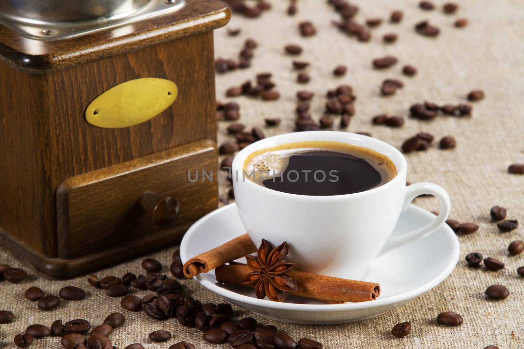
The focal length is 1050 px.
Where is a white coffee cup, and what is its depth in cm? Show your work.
Position in the image: (334, 215)
Endpoints: (236, 204), (445, 218)
Size in the image = √((445 - 236)² + (218 - 204)²) = 209 px
Physical size ≈ 10.2 cm
Distance from the camera = focal length · physical size / size in the image = 1050 · 10.2 / 209 = 51.2 cm
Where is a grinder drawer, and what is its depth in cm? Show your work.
Position in the image: (135, 199)
Endpoints: (58, 229), (215, 168)
Size in the image = √((215 - 58)² + (229 - 168)²) = 168 px
Physical size ≈ 9.3 cm
Distance from the camera = focal length · physical size / size in the image = 1050 · 9.3 / 168 = 58.1 cm
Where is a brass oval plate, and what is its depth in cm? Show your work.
Position in the image: (131, 102)
Endpoints: (85, 118), (177, 88)
Size in the image = √((177 - 85)² + (118 - 88)²) = 97 px
Physical size ≈ 5.1 cm
Distance from the camera = focal length · physical size / size in the image = 1050 · 5.1 / 97 = 55.2 cm
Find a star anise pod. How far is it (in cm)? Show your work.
Position in the image: (271, 272)
Endpoints: (266, 240), (275, 301)
Size in the image = √((275 - 266)² + (301 - 240)²) = 62 px
Physical size ≈ 3.0 cm
Distance from the camera = focal length · physical size / size in the image = 1050 · 3.0 / 62 = 50.8 cm
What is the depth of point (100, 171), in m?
0.563
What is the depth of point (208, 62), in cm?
58.6
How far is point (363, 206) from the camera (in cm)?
50.0
